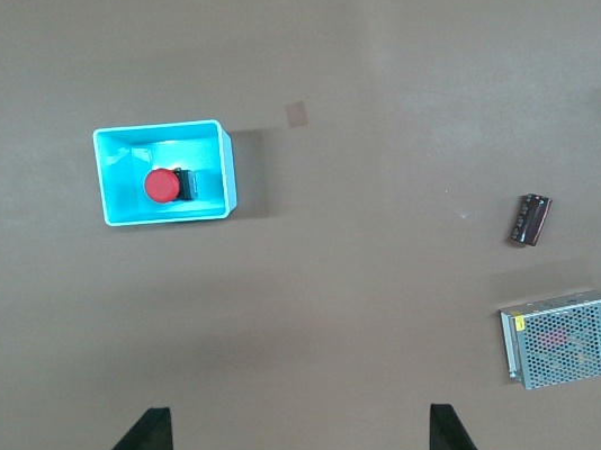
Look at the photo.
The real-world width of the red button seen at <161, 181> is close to 4cm.
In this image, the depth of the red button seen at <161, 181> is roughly 49cm.
